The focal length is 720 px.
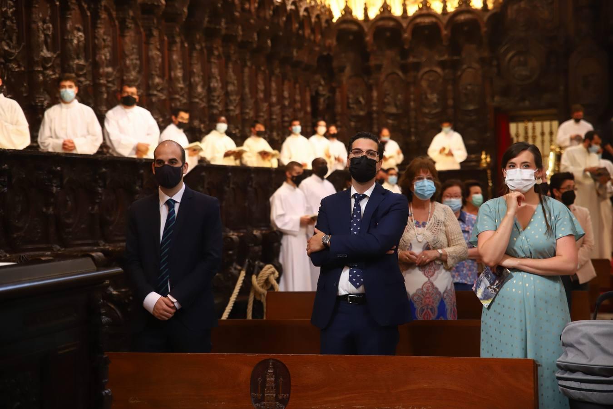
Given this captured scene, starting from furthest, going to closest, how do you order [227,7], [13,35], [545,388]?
1. [227,7]
2. [13,35]
3. [545,388]

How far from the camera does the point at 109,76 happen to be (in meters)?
10.7

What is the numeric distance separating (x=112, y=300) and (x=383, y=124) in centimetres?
1266

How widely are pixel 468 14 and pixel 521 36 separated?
1372 millimetres

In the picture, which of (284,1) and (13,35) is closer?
(13,35)

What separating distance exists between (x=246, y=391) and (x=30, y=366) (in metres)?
1.48

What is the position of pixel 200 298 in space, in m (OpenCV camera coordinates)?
(-0.58, 0.51, 3.92)

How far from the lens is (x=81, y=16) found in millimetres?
10352

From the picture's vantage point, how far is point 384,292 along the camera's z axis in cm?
354

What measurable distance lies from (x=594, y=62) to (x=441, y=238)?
1341cm

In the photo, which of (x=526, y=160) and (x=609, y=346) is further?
(x=526, y=160)

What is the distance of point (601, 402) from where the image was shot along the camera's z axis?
110 inches

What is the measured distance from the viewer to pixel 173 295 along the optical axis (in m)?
3.79

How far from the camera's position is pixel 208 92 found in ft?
43.8

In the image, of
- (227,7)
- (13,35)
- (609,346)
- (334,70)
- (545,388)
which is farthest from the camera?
(334,70)

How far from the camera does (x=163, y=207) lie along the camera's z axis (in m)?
4.02

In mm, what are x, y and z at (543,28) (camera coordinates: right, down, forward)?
(5610, -4149, 17062)

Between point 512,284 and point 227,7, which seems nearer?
point 512,284

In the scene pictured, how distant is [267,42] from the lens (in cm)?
1502

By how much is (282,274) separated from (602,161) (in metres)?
6.88

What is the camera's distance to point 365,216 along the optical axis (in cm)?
374

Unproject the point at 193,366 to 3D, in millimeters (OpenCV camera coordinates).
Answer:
(-530, 761, 3393)

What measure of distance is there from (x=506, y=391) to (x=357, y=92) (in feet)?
51.7
